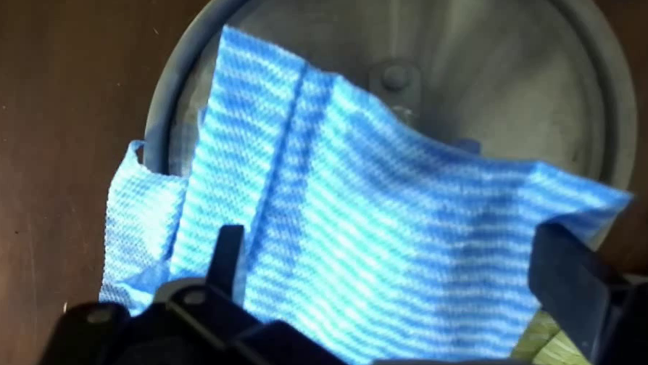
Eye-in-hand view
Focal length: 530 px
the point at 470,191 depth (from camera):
16 centimeters
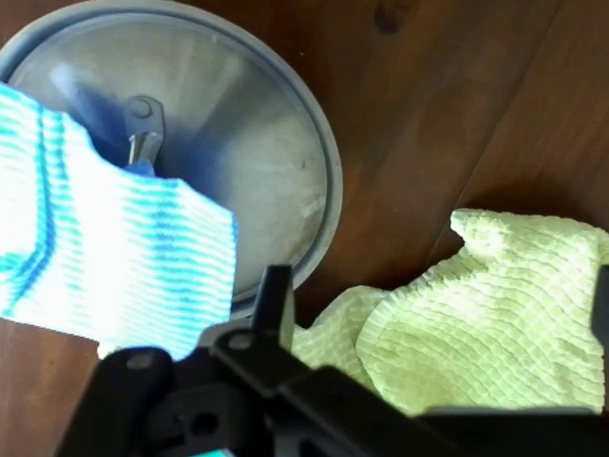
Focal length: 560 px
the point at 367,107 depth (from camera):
38 centimeters
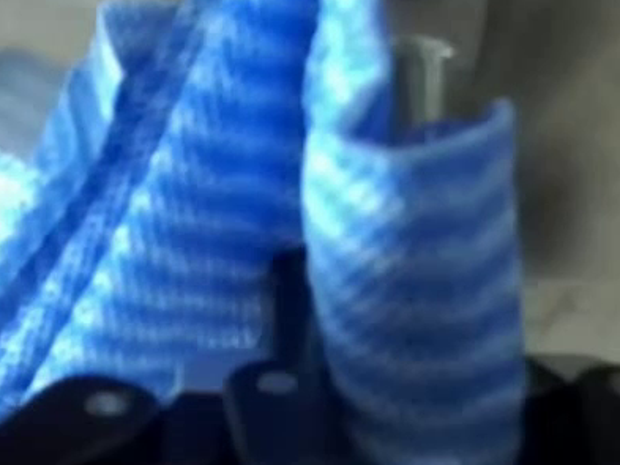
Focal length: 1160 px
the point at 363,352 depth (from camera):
13 centimeters
